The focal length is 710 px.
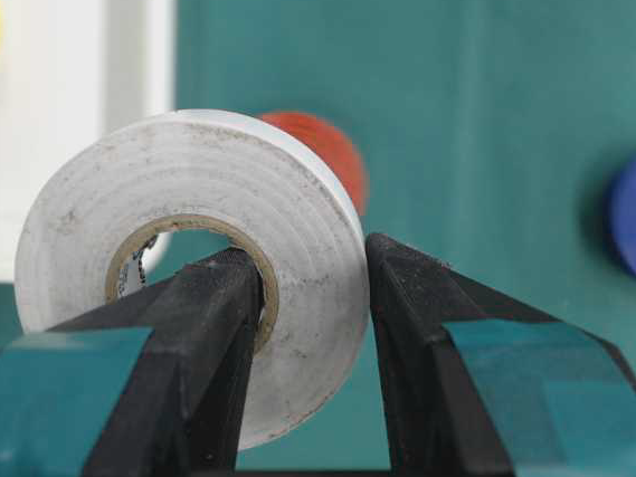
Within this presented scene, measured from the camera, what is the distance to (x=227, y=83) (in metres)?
0.375

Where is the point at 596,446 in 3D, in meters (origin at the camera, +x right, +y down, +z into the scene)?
(0.026, 0.020, 0.068)

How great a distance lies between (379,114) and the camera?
0.380 metres

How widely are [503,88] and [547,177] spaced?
0.175 feet

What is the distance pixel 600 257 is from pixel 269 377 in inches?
11.43

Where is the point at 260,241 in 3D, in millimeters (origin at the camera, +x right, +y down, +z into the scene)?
(-11, 1, 140)

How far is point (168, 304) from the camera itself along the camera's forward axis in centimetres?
11.1

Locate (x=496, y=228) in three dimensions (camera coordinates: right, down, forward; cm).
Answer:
(9.7, -0.5, 38.6)

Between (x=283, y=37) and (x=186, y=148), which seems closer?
(x=186, y=148)

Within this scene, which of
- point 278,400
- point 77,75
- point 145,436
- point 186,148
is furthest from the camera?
point 77,75

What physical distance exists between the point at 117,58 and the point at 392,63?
0.476ft

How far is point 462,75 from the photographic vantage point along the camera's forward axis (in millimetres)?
382

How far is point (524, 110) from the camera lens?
38.5cm

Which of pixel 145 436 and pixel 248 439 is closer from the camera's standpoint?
pixel 145 436

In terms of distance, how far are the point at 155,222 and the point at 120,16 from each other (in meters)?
0.266

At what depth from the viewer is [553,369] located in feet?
0.265

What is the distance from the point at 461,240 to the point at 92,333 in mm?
311

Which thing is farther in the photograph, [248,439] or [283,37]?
[283,37]

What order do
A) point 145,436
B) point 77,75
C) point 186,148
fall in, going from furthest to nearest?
point 77,75, point 186,148, point 145,436

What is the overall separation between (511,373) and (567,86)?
339 mm

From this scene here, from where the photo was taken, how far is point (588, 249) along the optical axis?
0.390m

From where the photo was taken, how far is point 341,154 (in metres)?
0.361

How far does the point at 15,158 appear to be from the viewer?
1.212 ft
